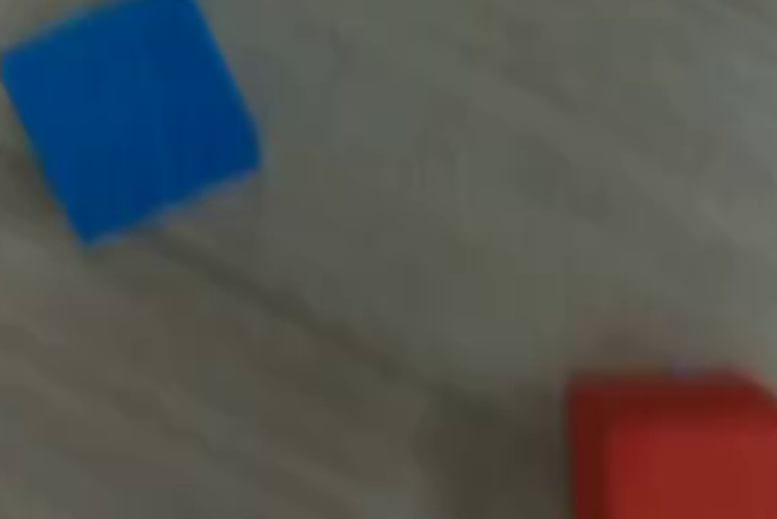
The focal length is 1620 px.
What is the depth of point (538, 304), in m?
0.228
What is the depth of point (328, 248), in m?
0.226
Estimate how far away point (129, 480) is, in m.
0.226
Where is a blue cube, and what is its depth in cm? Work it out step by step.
Location: (123, 94)
Opposite edges: (85, 12), (174, 202)
Span in the image = √((174 − 85)² + (202 − 12)²) = 210 px
Real span ≈ 2.6 cm
Depth = focal length × real span / span in the image = 1620 × 2.6 / 210 = 20.1 cm
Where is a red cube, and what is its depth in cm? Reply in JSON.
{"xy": [685, 461], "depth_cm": 20.3}
